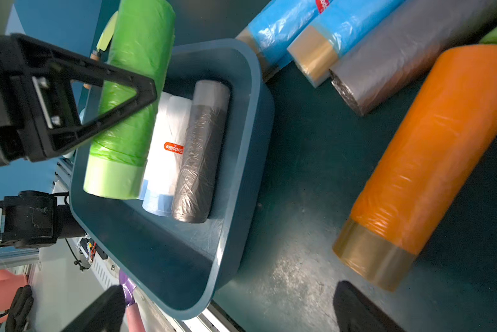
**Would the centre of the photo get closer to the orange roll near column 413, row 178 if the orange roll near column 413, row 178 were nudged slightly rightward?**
No

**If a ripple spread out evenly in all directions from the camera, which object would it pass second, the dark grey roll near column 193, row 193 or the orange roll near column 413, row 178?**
The dark grey roll

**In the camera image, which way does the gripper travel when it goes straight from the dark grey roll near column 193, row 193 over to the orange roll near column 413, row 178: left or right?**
Right

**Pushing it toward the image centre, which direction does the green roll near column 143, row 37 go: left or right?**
Right

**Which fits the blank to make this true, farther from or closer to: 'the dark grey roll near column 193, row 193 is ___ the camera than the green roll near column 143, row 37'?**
Farther from

